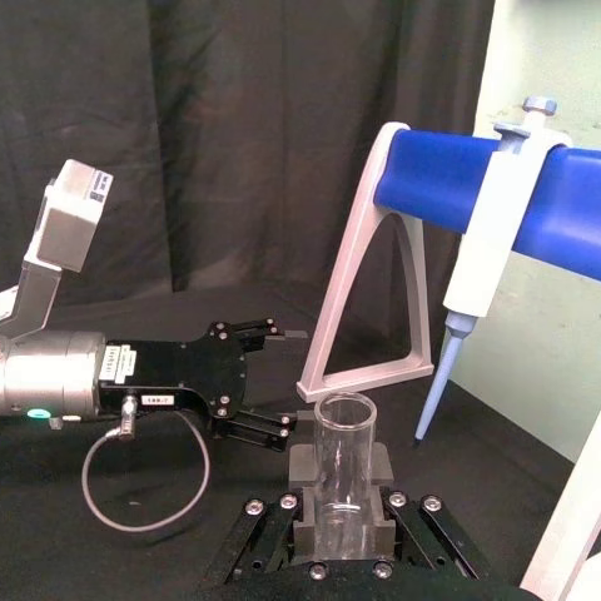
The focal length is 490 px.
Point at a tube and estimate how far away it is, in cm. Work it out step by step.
Position in the image: (344, 413)
Endpoints: (317, 476), (371, 476)
Size in the image = 371 - 317 = 54 px
Real size ~ 1.5 cm
Distance = focal length * real size / size in the image = 490 * 1.5 / 54 = 13.6 cm
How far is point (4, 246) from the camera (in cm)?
65.4
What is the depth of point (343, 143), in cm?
77.0
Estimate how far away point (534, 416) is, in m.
0.824
